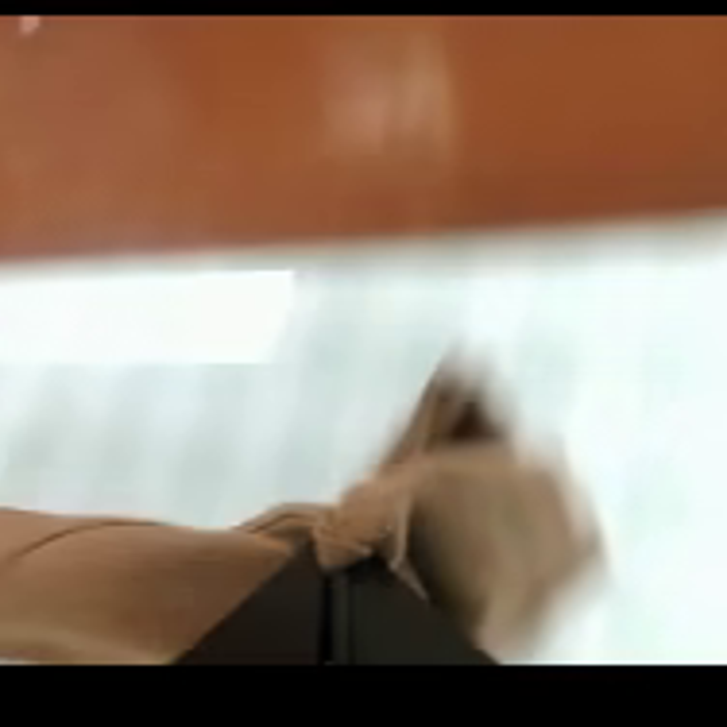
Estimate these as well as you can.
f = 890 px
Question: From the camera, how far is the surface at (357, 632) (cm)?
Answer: Close to 15.1 cm.

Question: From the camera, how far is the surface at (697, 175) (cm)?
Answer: I'd say 58.4 cm.

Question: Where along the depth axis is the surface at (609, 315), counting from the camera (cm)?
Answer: Close to 56.2 cm.

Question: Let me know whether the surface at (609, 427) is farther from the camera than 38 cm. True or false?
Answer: true

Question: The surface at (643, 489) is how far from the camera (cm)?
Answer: Somewhere near 51.4 cm.

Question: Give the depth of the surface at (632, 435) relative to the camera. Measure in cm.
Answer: Maybe 52.9 cm.

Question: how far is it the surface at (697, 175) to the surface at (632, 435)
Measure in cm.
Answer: My estimate is 18.0 cm.

